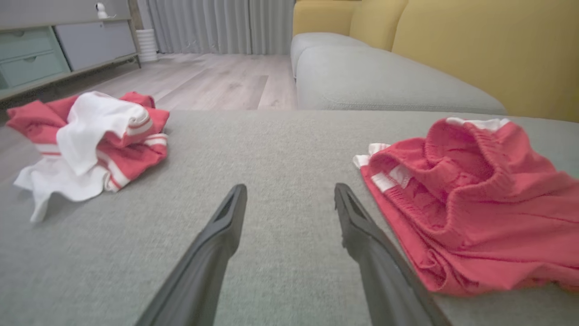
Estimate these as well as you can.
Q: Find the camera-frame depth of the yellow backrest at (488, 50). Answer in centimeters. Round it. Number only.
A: 71
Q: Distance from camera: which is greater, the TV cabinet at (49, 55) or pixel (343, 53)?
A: TV cabinet at (49, 55)
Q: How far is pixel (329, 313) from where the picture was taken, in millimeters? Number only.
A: 132
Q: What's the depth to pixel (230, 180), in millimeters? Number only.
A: 221
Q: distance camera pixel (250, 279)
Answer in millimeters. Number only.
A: 147
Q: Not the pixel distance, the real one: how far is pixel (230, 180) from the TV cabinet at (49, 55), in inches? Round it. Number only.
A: 86
